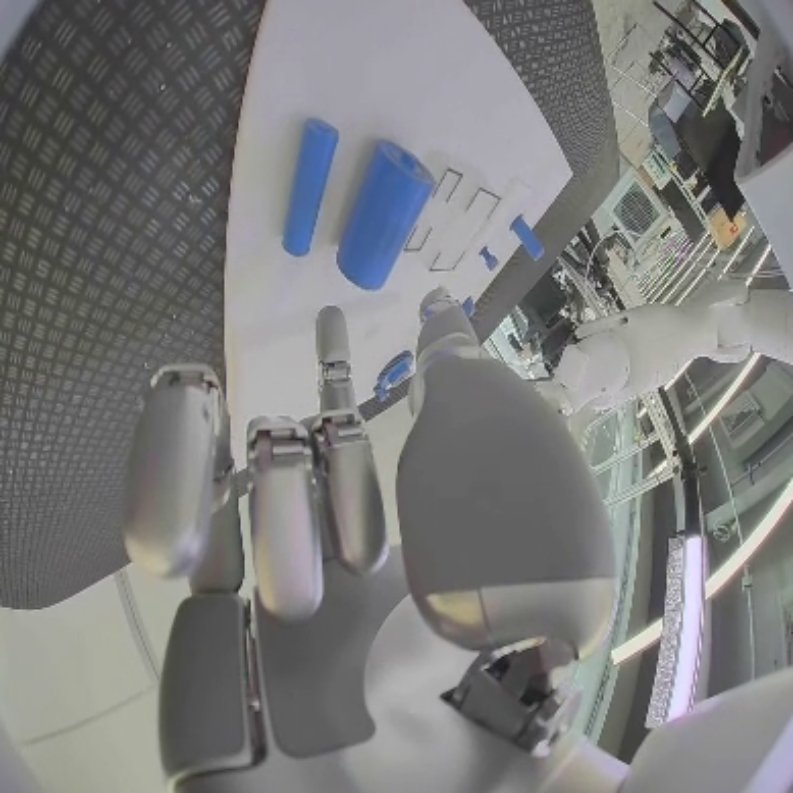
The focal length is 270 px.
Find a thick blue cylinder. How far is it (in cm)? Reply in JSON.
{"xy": [394, 188], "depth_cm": 11.9}
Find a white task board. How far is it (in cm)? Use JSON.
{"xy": [443, 96], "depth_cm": 11.5}
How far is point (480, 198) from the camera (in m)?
0.179
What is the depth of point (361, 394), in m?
0.403
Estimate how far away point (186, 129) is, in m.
0.065
